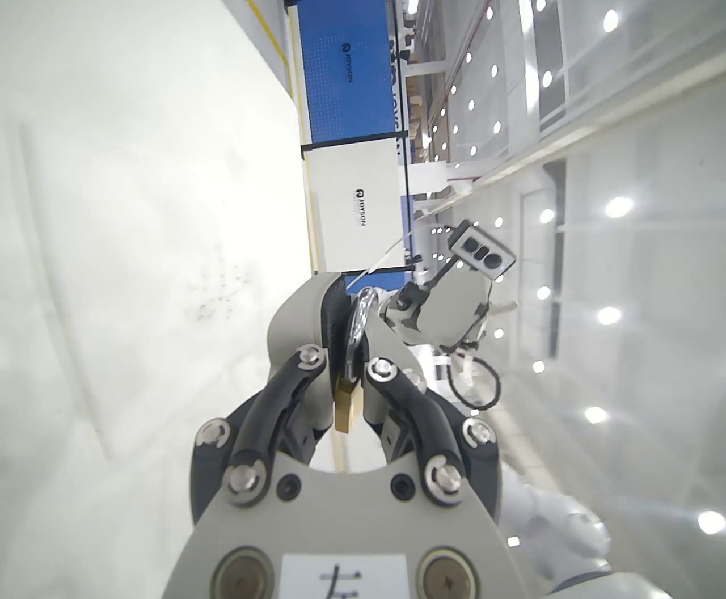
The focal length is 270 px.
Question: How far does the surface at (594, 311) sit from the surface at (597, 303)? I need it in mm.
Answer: Around 236 millimeters.

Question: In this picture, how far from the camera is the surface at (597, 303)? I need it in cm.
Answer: Close to 602.0 centimeters.

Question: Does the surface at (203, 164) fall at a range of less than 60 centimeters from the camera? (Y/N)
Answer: Y.

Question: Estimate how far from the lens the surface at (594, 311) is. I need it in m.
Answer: 6.140 meters from the camera.

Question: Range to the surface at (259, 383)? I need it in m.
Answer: 0.374 meters or so.

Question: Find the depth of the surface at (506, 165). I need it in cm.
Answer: It's 783.0 centimeters away.

